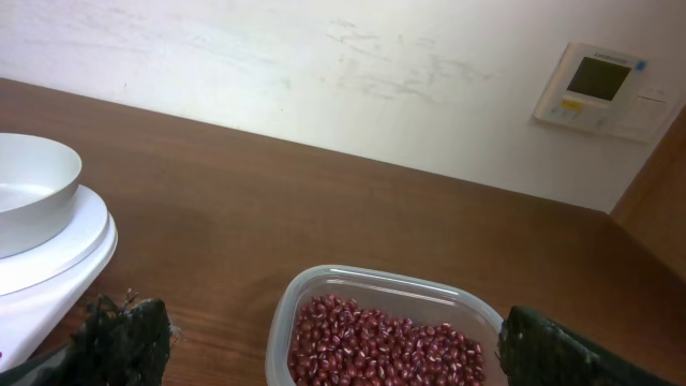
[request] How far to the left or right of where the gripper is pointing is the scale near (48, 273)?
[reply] 20.7 cm to the left, approximately.
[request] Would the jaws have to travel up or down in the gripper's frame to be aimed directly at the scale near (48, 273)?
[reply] Move the gripper down.
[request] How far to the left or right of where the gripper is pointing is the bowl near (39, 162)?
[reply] 25.6 cm to the left, approximately.
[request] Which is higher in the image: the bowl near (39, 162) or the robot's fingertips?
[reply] The bowl near (39, 162) is higher in the image.
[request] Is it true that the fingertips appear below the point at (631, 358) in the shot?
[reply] No.
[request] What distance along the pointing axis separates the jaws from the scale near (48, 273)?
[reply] 12.4 cm along the approach axis.
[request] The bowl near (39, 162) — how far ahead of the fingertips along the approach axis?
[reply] Close to 20.2 cm.
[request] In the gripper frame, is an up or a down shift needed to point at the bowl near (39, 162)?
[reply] Move the gripper down.
